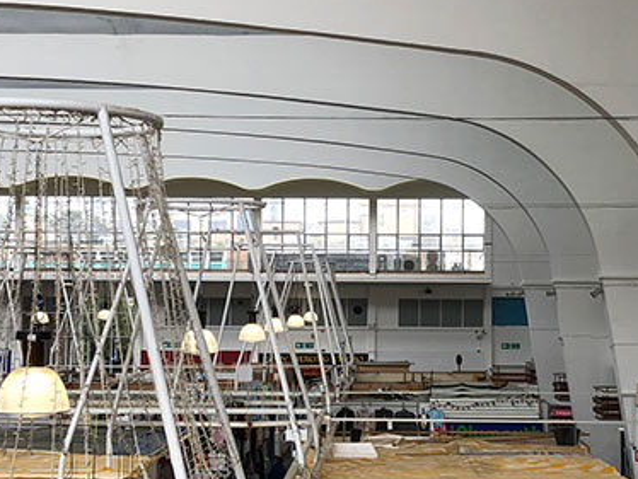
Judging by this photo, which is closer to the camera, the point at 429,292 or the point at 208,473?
the point at 208,473

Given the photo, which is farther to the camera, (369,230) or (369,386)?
(369,230)

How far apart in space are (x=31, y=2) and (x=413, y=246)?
2551 cm

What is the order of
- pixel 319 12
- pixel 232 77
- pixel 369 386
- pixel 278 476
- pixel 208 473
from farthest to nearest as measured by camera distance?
1. pixel 369 386
2. pixel 278 476
3. pixel 232 77
4. pixel 319 12
5. pixel 208 473

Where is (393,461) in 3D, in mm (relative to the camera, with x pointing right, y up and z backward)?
(663, -1980, -11183)

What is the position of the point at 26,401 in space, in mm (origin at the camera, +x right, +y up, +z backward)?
(-1532, -851, -6669)

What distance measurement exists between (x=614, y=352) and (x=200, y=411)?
10.7 metres

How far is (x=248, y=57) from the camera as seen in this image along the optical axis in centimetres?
1390

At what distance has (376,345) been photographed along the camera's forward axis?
35524 millimetres

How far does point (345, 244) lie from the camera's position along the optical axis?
35.2 meters

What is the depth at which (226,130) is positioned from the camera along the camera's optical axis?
59.5ft

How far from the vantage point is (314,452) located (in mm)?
10583

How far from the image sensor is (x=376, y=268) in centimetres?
3443

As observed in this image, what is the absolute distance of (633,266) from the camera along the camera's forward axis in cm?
1625

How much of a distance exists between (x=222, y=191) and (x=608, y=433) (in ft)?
36.5

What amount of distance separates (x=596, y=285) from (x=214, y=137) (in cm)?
667

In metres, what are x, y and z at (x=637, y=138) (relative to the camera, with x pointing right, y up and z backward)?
(2.98, 0.94, -11.63)

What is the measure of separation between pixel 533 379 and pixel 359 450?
61.3ft

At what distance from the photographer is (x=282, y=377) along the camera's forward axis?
9.70 metres

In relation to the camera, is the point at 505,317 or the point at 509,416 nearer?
the point at 509,416

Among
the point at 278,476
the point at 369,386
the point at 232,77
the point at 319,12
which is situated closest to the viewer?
the point at 319,12

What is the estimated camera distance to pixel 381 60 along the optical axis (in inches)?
559

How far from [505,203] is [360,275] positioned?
36.3ft
